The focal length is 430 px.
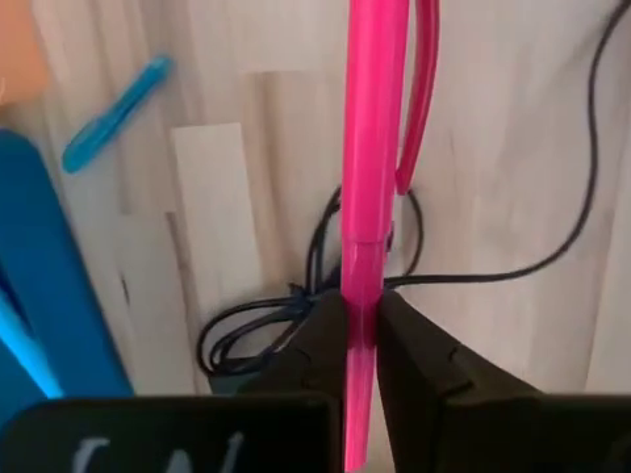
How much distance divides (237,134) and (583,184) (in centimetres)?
21.7

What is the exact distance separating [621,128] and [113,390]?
0.363 m

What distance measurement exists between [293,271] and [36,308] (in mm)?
145

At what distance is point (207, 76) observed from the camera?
9.60 inches

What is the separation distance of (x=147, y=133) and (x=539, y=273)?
0.267m

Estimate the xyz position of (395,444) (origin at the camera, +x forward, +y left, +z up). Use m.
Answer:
(0.082, -0.015, -0.041)

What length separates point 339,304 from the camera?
96mm

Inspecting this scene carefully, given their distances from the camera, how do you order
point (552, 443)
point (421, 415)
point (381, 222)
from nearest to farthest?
point (552, 443), point (421, 415), point (381, 222)

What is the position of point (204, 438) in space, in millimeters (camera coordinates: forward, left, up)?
(35, 9, -17)

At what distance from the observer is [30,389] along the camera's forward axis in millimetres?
309

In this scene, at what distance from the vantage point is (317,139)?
10.05 inches

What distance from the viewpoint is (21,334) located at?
0.275 m

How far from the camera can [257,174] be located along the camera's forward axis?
0.262 m

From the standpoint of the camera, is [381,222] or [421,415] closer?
[421,415]

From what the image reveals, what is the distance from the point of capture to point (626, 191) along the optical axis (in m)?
0.265

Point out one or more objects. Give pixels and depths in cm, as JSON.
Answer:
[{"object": "blue marker", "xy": [122, 111], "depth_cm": 24.3}]

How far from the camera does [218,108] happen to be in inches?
9.82

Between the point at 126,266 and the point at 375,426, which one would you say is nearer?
the point at 126,266
